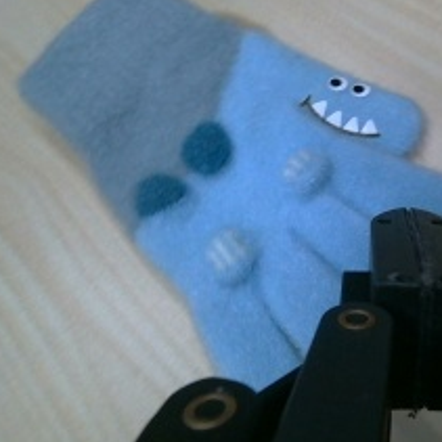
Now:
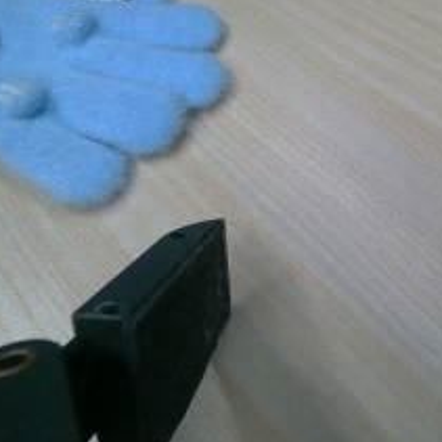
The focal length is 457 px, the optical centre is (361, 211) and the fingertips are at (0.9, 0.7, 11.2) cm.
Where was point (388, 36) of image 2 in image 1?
[424, 6]
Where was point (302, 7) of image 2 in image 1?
out of view
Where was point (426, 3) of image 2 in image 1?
out of view
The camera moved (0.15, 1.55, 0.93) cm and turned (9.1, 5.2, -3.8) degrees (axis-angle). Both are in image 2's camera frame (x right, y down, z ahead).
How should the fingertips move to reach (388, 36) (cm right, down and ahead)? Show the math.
In image 1: (424, 6)
Lens distortion: small
Corrected for the turn = (424, 6) rotated by (-9.1, -5.2, 3.8) degrees = (390, 92)
Disparity in y = 92 - 36 = 56 px
Pixels from centre = 92 - 211 = -119 px
Depth = (focal length × move down - pixels from centre × move ahead) / disparity = (457 × 1.55 - (-119) × 0.93) / 56 = (708.35 - (-110.67)) / 56 = 819.02 / 56 = 14.6 cm
Right of the camera = (x - centre x) × depth / focal length = (388 - 361) × 14.6 / 457 = 0.9 cm
Down from the camera = (y - centre y) × depth / focal length = (36 - 211) × 14.6 / 457 = -5.6 cm
From the fingertips = (right, down, depth) - fingertips = (0.9, -5.6, 14.6) - (0.9, 0.7, 11.2) = (0.0, -6.3, 3.4) cm
Between the fingers? no
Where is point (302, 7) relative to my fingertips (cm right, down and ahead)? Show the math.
In image 1: out of view, so can't triangulate
Depth ≈ 15.4 cm
Right of the camera = (x - centre x) × depth / focal length = (302 - 361) × 15.4 / 457 = -2.0 cm
Down from the camera = (y - centre y) × depth / focal length = (7 - 211) × 15.4 / 457 = -6.9 cm
From the fingertips = (right, down, depth) - fingertips = (-2.0, -6.9, 15.4) - (0.9, 0.7, 11.2) = (-2.9, -7.6, 4.2) cm
Between the fingers? no
